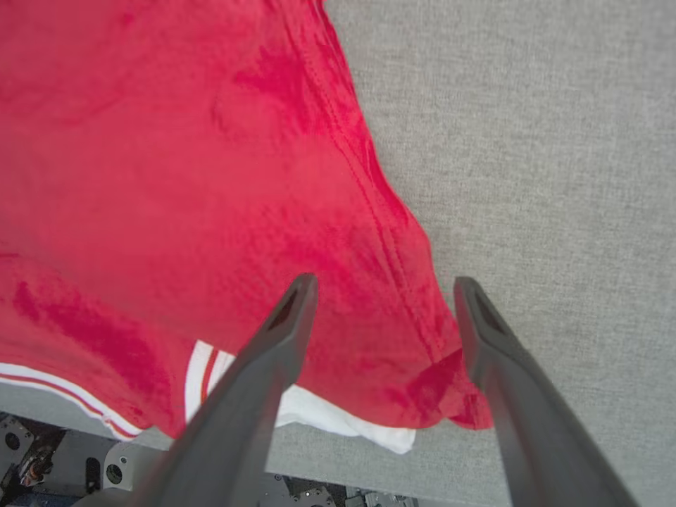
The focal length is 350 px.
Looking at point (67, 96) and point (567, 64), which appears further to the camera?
point (67, 96)

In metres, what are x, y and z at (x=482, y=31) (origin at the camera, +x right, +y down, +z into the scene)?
(0.064, -0.099, 0.145)

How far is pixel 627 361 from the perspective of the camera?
0.155 m

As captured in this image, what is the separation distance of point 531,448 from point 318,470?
0.157m

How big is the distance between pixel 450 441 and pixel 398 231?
0.370 feet

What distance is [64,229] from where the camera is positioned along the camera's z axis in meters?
0.166

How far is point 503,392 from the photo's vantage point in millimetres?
69

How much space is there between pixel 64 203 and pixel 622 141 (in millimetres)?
256

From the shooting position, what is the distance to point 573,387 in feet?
0.528

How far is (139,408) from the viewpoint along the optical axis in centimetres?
18.1

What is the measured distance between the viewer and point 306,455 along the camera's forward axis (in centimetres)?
18.7

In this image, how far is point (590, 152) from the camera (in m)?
0.145

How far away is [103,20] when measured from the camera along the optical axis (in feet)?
0.525

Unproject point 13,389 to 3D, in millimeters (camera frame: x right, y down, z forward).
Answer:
(-182, 76, 202)

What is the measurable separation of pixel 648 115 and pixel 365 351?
0.553 ft

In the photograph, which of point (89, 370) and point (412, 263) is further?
point (89, 370)

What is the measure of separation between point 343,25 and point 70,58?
0.126 meters

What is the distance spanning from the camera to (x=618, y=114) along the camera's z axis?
5.57 inches

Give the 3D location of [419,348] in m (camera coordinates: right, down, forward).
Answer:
(0.037, 0.043, 0.152)

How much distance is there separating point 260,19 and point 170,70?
4.6 centimetres

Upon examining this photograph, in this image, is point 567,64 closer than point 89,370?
Yes
